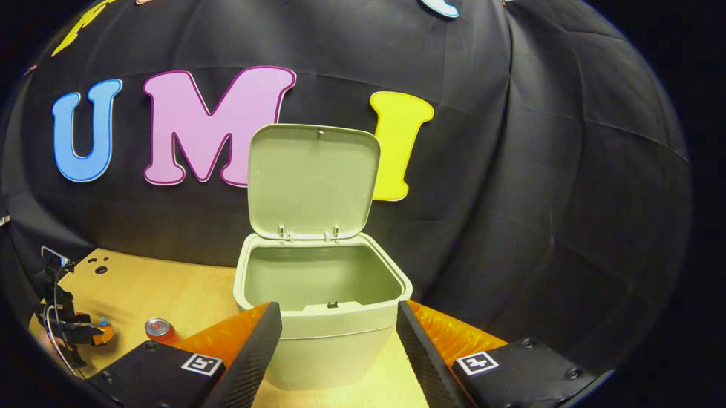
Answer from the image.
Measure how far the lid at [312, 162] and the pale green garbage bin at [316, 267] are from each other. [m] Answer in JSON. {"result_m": 0.218}
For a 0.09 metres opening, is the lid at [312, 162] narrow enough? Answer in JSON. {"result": false}
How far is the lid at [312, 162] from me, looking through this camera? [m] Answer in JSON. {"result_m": 0.326}
